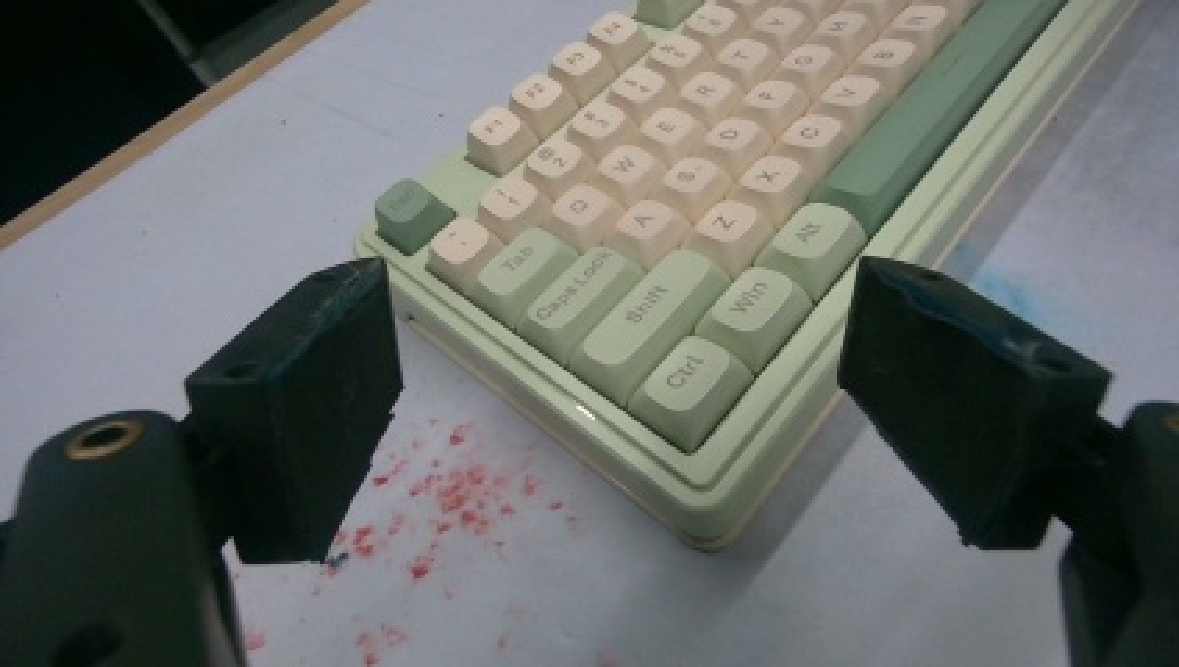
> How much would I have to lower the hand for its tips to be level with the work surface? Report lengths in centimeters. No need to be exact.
About 6 cm
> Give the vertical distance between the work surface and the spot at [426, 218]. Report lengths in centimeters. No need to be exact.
About 3 cm
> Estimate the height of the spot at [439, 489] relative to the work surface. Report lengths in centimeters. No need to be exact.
About 0 cm
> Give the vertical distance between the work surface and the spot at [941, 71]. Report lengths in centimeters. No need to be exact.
About 3 cm
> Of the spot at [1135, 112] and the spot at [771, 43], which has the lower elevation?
The spot at [1135, 112]
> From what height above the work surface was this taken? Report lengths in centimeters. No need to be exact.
About 14 cm
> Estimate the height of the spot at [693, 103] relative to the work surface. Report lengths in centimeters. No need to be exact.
About 3 cm
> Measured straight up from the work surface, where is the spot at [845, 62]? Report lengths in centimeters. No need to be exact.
About 3 cm
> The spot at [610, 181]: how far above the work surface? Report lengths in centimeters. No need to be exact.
About 3 cm
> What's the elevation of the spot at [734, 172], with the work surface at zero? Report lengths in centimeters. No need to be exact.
About 3 cm
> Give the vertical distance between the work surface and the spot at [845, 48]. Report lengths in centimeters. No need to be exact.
About 3 cm
